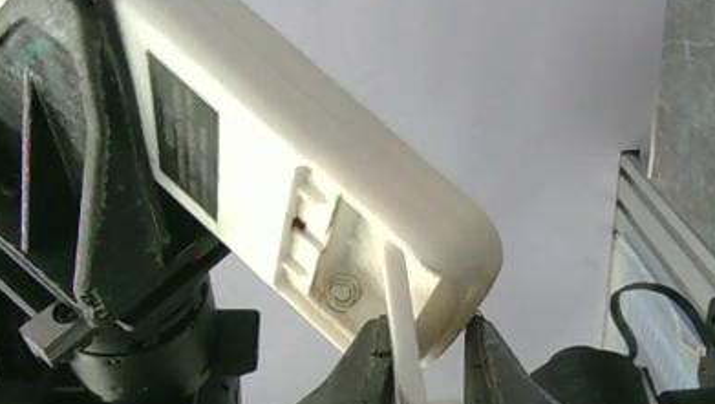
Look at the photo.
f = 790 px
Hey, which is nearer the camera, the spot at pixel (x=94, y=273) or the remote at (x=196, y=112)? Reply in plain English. The remote at (x=196, y=112) is closer.
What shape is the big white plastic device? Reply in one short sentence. It is a long rectangular block with rounded corners.
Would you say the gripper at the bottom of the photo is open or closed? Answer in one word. Open
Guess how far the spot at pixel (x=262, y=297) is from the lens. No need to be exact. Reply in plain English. The camera is 701 mm from the spot at pixel (x=262, y=297).
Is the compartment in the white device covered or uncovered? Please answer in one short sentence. The compartment is uncovered, with its inside showing.
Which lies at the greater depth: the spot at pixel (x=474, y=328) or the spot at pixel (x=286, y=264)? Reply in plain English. The spot at pixel (x=286, y=264) sits farther back.
